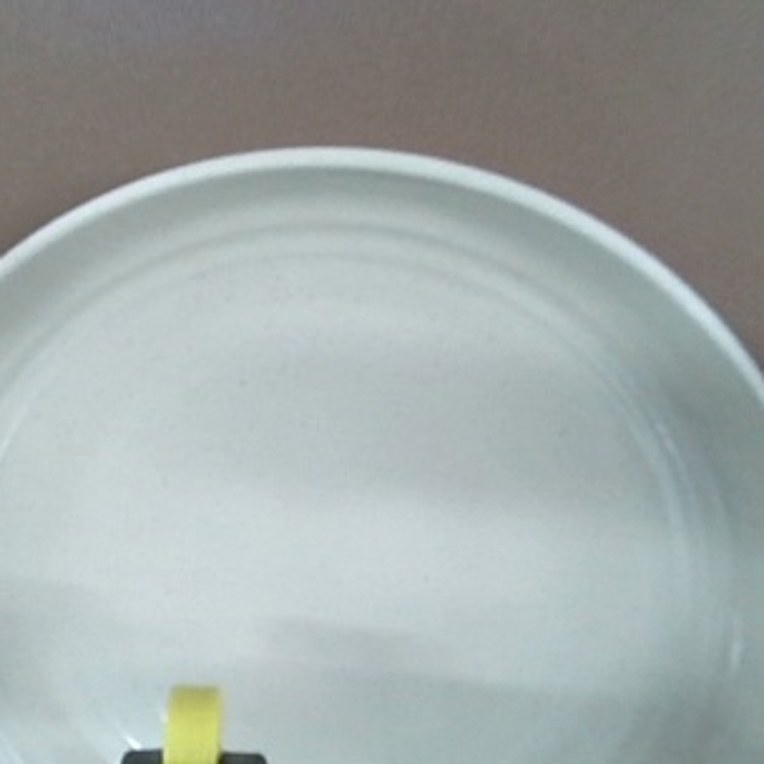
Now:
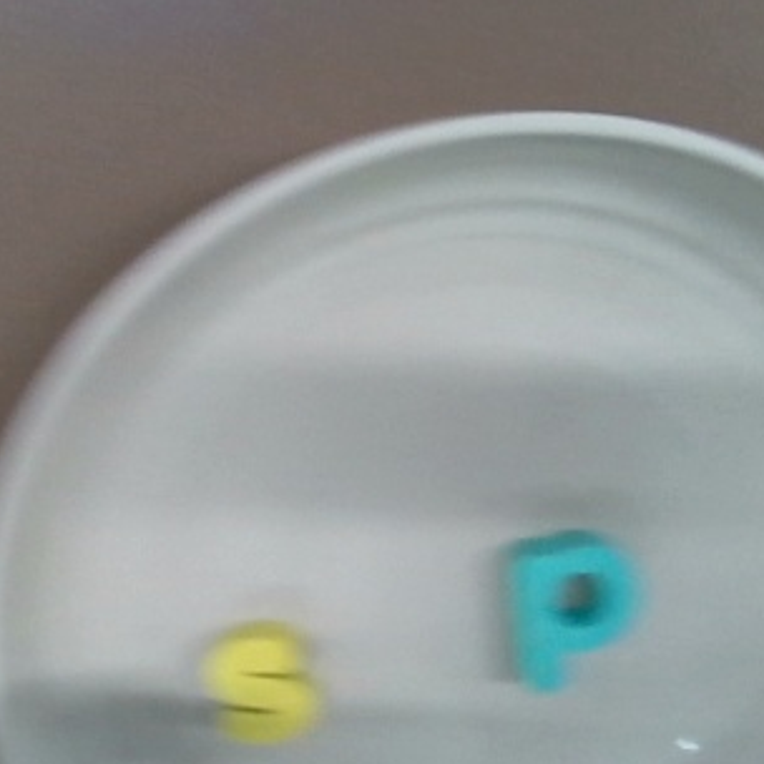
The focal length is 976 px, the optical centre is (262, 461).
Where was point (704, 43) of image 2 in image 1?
[538, 82]
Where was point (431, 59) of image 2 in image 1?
[275, 88]
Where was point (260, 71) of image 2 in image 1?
[118, 94]
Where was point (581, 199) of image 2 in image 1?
[401, 227]
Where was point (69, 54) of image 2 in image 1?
out of view
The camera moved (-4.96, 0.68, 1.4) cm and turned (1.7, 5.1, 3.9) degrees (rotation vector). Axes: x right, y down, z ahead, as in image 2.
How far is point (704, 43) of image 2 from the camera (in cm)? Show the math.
In image 1: (538, 82)
Lens distortion: small
Without the rotation = (538, 82) rotated by (-1.7, -5.1, -3.9) degrees = (419, 108)
Parallax in x = 419 − 704 = -285 px
Pixels from centre = 419 − 262 = 157 px
Depth = (focal length × move right − pixels from centre × move ahead) ÷ parallax = (976 × (-4.96) − 157 × 1.4) ÷ (-285) = (-4840.96 − 219.8) ÷ (-285) = -5060.76 ÷ (-285) = 17.8 cm
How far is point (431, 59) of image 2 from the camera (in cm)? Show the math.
In image 1: (275, 88)
Lens distortion: small
Without the rotation = (275, 88) rotated by (-1.7, -5.1, -3.9) degrees = (164, 122)
Parallax in x = 164 − 431 = -267 px
Pixels from centre = 164 − 262 = -98 px
Depth = (focal length × move right − pixels from centre × move ahead) ÷ parallax = (976 × (-4.96) − (-98) × 1.4) ÷ (-267) = (-4840.96 − (-137.2)) ÷ (-267) = -4703.76 ÷ (-267) = 17.6 cm
